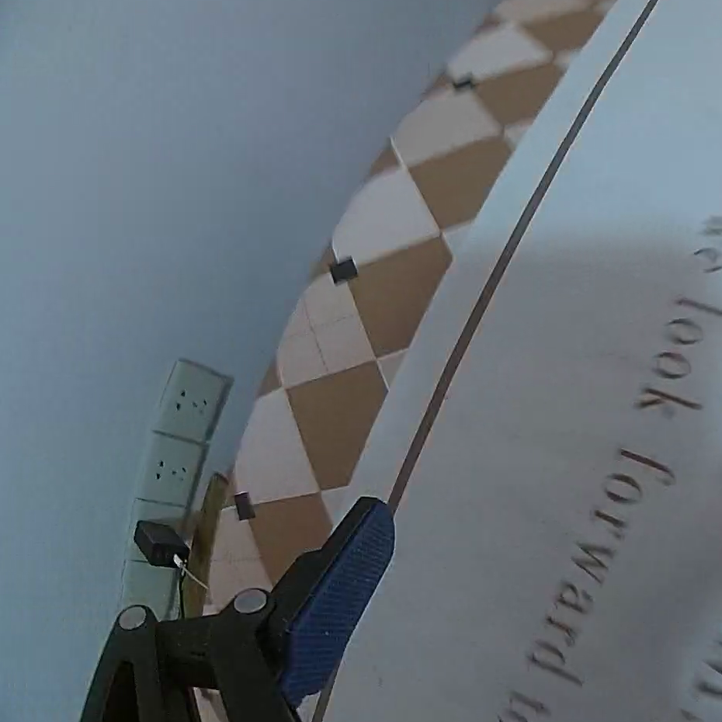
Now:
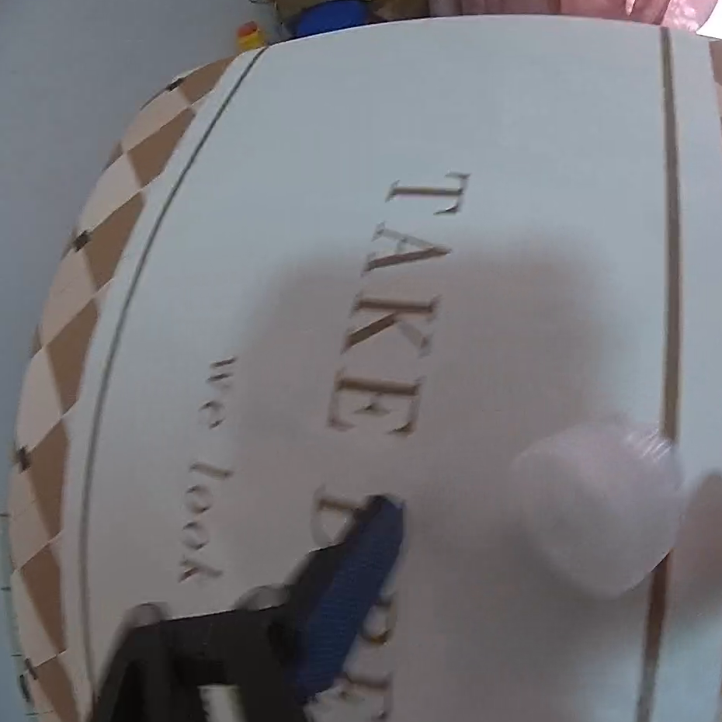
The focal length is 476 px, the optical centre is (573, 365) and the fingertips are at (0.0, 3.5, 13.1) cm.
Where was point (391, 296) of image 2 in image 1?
out of view
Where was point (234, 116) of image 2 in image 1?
[655, 25]
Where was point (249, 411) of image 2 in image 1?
out of view
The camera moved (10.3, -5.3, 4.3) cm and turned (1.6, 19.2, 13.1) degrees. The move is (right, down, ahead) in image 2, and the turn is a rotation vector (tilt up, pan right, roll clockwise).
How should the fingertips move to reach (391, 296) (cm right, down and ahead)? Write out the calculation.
Match in image 1: out of view, so can't triangulate
Estimated depth ≈ 13.7 cm
Right of the camera ≈ -5.6 cm
Down from the camera ≈ -2.1 cm
Offset = (right, down, depth) - fingertips = (-5.6, -2.1, 13.7) - (0.0, 3.5, 13.1) = (-5.6, -5.6, 0.6) cm
Would closing now pinch that exact spot? no
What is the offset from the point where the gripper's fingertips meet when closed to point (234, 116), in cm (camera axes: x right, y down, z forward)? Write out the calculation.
Match in image 1: (655, 25)
Lens distortion: too large to triangulate
Estimated depth ≈ 16.2 cm
Right of the camera ≈ -16.4 cm
Down from the camera ≈ -12.0 cm
Offset = (right, down, depth) - fingertips = (-16.4, -12.0, 16.2) - (0.0, 3.5, 13.1) = (-16.4, -15.5, 3.1) cm
Would closing now pinch that exact spot? no
